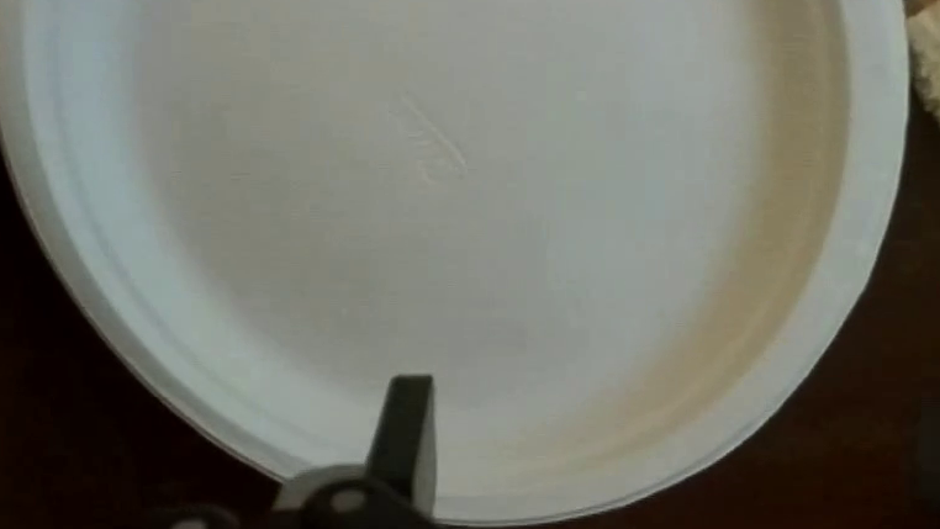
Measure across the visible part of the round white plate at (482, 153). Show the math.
Actual span ≈ 25.5 cm
Opposite edges: (14, 186), (897, 186)
Apparent span = 897 − 14 = 883 px
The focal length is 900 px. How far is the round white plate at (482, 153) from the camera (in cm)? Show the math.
Distance = focal length × actual span / apparent span = 900 × 25.5 / 883 = 26.0 cm
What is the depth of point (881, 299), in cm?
27.1
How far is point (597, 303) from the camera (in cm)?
28.0
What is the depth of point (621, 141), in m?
0.26
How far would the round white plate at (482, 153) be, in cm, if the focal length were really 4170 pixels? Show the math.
Distance = focal length × actual span / apparent span = 4170 × 25.5 / 883 = 120.4 cm
